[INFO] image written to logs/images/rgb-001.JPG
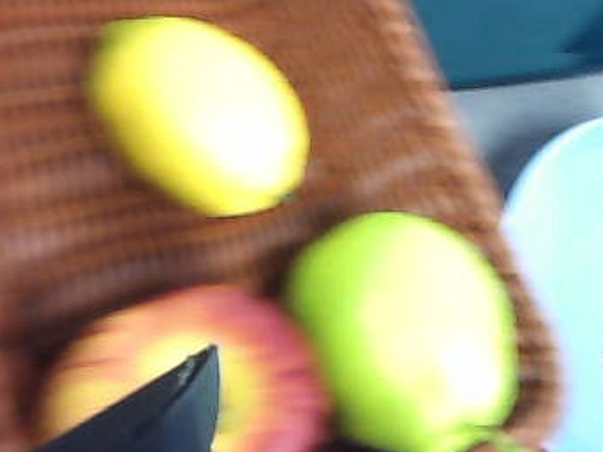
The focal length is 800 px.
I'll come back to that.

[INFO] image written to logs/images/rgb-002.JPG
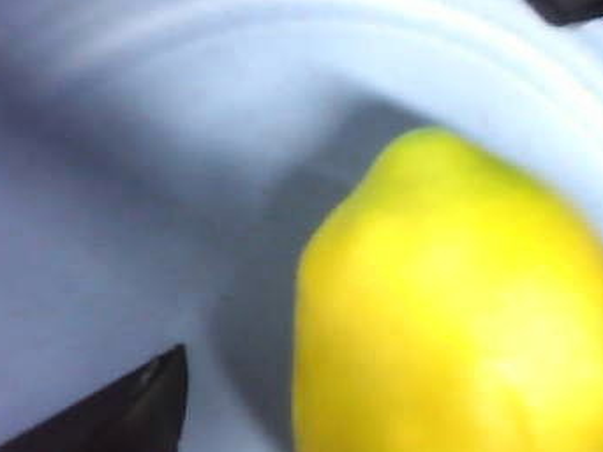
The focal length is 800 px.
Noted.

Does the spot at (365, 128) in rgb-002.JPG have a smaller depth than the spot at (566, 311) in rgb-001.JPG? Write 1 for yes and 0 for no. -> 1
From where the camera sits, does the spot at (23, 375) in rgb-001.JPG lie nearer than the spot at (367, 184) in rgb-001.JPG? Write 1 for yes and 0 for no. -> 1
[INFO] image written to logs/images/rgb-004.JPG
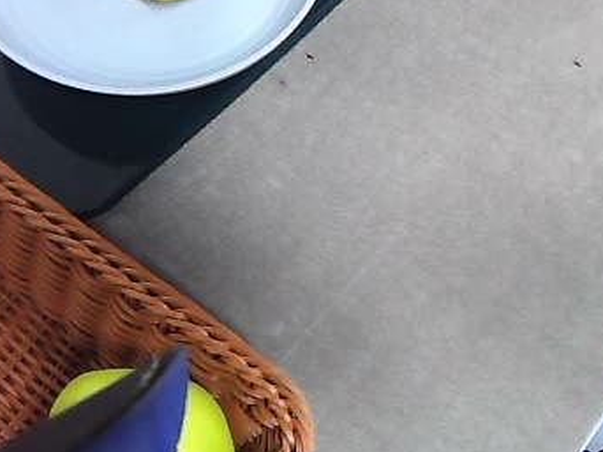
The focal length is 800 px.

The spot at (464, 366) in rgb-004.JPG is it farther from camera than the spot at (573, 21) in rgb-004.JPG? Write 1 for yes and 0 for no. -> 0
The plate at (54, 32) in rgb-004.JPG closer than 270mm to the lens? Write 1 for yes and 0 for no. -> 0
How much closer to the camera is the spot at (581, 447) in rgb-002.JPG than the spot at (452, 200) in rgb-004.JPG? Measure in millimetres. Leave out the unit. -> 349
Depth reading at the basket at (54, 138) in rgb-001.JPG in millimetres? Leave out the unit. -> 300
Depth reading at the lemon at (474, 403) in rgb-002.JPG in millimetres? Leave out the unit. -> 94
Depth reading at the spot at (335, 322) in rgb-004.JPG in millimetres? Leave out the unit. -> 415
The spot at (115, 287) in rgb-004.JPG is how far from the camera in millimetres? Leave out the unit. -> 360
